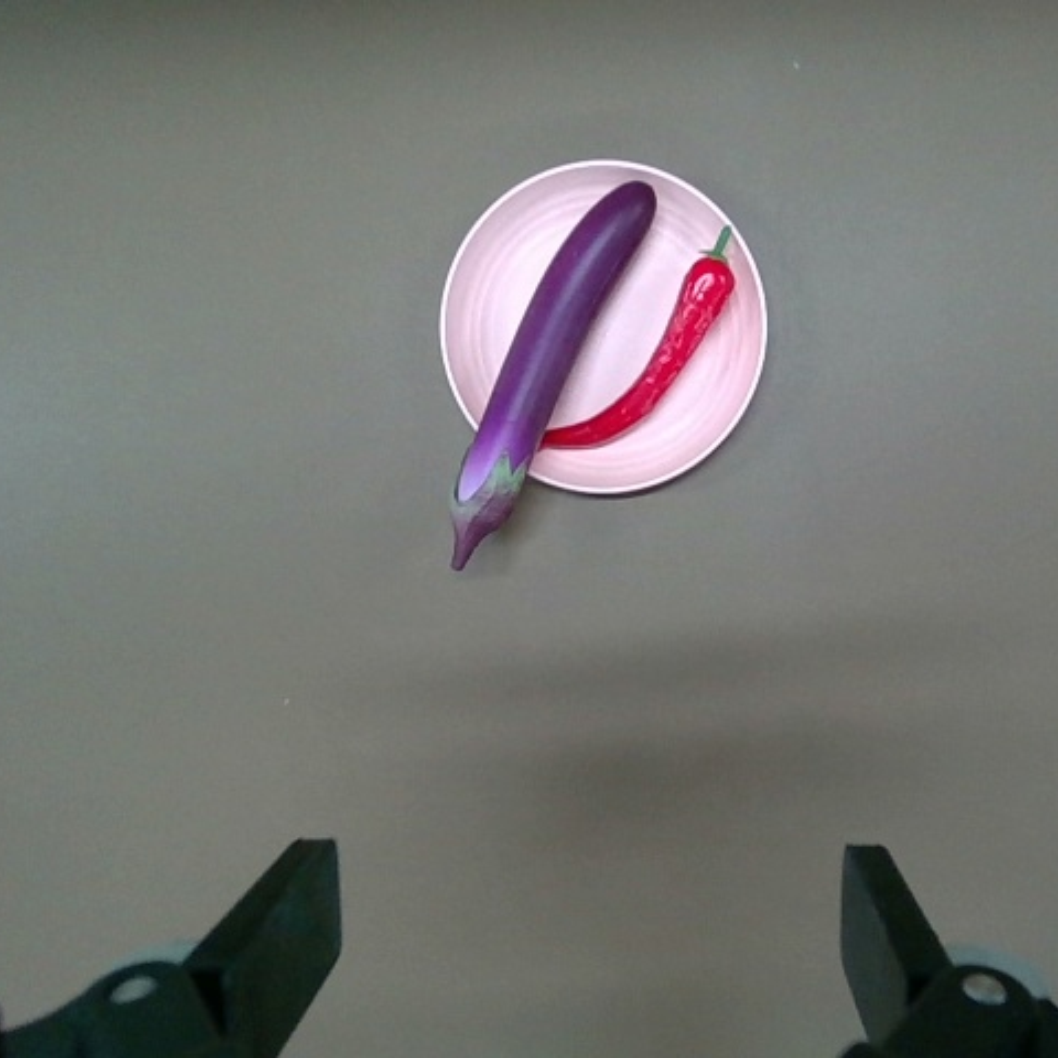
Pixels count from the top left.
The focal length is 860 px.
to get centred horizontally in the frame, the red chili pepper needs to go left.
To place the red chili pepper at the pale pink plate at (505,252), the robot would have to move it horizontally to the left in the image.
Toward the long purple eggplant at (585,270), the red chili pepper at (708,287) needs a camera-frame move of 7 centimetres to the left, 1 centimetre up and 1 centimetre back.
